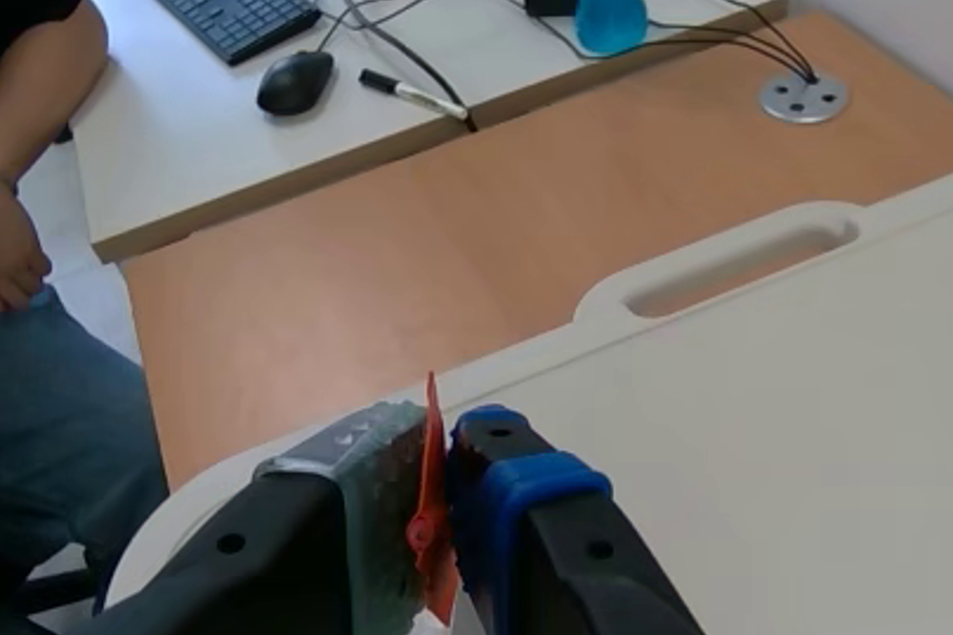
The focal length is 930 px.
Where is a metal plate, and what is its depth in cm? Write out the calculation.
Pixel: (793, 100)
Opposite edges: (760, 95), (847, 101)
Apparent size = sqrt((847 - 760)**2 + (101 - 95)**2) = 87 px
True size ~ 7.3 cm
Depth = focal length * true size / apparent size = 930 * 7.3 / 87 = 78.0 cm
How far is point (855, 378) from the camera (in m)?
0.330
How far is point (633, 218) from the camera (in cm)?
73.2
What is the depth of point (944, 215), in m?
0.372
